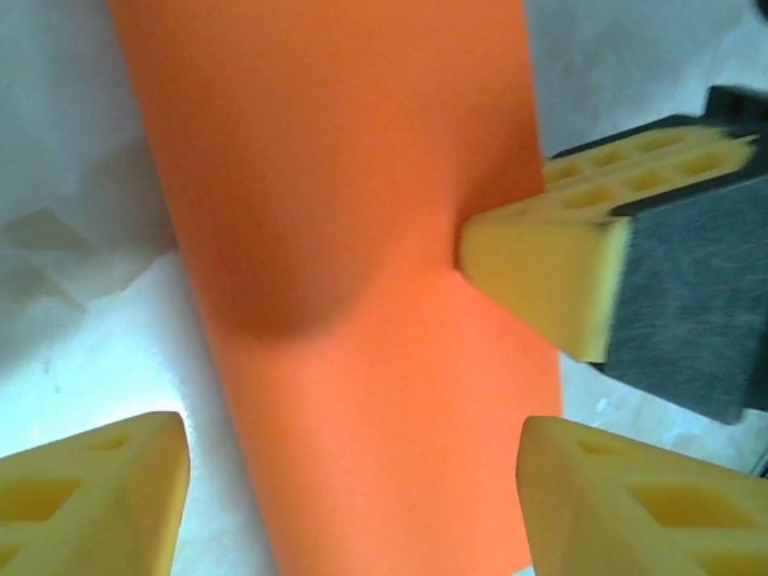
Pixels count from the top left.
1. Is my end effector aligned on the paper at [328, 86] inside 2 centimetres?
no
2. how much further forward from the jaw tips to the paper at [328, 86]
Something like 45 millimetres.
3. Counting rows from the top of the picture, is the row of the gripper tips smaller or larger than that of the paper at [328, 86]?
The row number is larger for the gripper tips.
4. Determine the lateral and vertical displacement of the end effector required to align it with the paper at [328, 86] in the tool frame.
The gripper should go 5 millimetres to the left and 46 millimetres up.
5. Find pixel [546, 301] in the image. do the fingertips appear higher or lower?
The fingertips are lower in the image.
